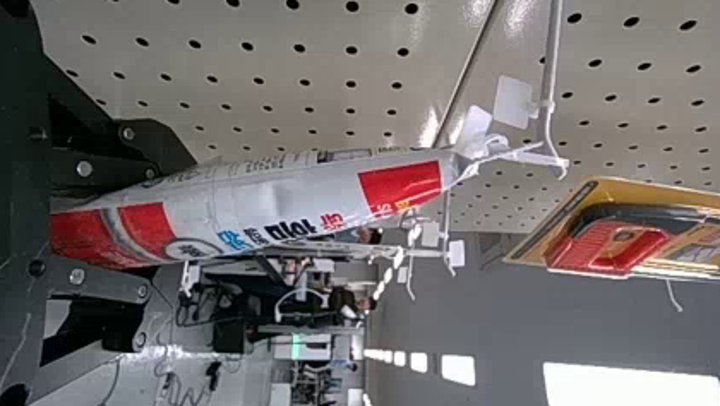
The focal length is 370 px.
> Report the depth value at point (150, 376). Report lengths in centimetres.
The depth is 267.7 centimetres.
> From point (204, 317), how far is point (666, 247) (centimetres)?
approx 385.7 centimetres
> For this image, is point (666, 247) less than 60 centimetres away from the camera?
yes
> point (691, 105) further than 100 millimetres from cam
yes
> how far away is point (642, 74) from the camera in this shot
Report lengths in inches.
8.7 inches from the camera.
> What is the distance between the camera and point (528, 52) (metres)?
0.206 metres or so.
